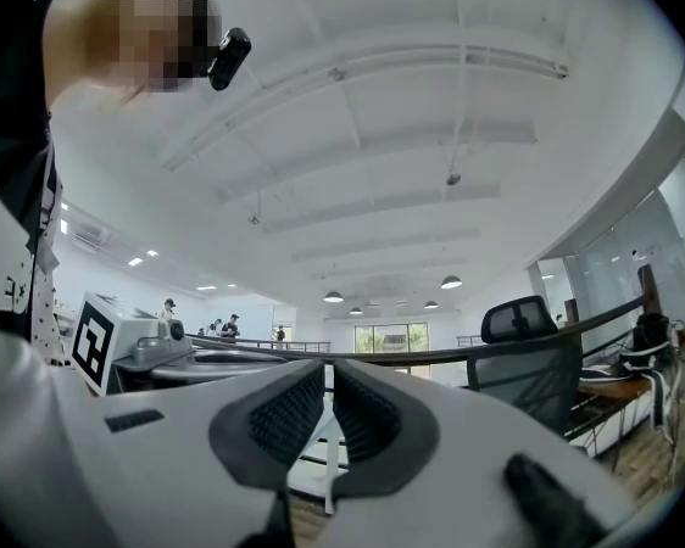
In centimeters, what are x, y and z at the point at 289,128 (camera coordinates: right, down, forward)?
(-69.6, -198.2, 200.6)

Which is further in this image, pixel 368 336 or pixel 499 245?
pixel 368 336

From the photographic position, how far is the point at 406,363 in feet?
3.284

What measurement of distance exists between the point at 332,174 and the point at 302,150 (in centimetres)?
68.6

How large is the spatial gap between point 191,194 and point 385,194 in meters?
3.740

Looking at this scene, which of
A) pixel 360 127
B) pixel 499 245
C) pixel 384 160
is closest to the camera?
pixel 360 127

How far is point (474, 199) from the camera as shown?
123.95 inches

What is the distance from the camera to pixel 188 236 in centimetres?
262.3

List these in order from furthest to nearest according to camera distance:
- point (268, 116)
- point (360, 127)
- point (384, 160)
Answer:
point (384, 160) → point (360, 127) → point (268, 116)

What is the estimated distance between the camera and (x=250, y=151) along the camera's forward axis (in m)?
2.246

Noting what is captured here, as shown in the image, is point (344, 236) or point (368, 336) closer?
point (344, 236)

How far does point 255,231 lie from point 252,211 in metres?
0.761

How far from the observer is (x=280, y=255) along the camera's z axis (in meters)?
5.211

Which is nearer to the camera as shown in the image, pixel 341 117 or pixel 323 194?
pixel 341 117

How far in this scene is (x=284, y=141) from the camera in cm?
219.5

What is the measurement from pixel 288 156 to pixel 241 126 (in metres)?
0.885

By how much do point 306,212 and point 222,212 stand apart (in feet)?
6.022

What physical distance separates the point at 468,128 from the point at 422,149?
0.789 m

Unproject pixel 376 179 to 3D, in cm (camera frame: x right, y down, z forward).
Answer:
(62.5, -171.2, 307.3)

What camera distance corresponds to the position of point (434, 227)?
13.821 ft

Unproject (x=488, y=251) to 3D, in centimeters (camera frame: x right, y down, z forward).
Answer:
(389.0, -57.2, 417.6)

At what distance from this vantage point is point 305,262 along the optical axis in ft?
18.646

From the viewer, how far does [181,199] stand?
93.12 inches
